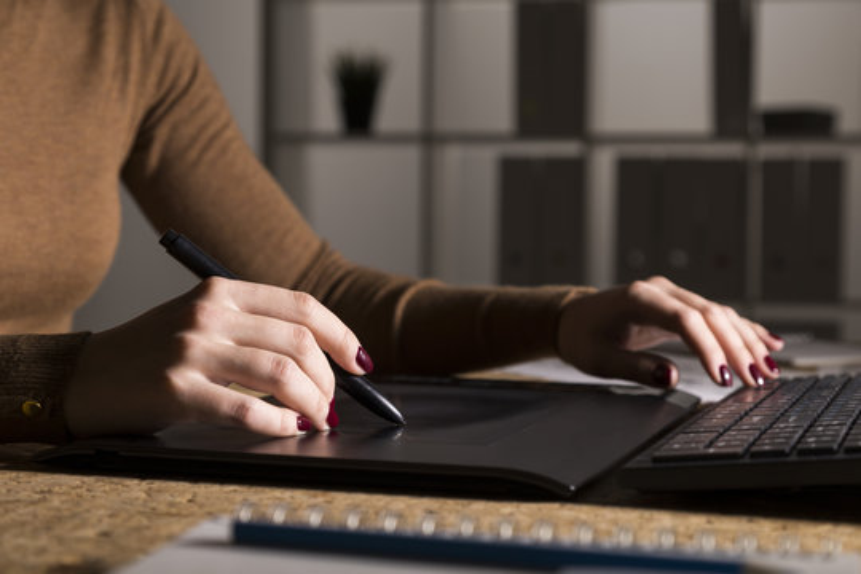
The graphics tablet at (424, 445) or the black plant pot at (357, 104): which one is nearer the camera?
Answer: The graphics tablet is closer to the camera.
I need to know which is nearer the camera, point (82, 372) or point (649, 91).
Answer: It's point (82, 372).
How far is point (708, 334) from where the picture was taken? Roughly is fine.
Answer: Point (708, 334) sits about 50 inches away.
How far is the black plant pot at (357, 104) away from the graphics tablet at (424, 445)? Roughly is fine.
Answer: roughly 92 inches
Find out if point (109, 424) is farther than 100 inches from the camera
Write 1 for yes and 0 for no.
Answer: 0
